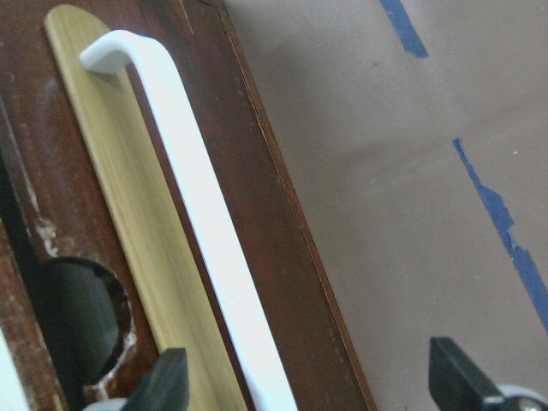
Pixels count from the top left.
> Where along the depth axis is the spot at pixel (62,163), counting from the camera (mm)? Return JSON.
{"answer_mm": 129}
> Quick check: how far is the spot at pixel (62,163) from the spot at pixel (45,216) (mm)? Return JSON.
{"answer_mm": 19}
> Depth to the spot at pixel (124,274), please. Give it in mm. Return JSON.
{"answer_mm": 134}
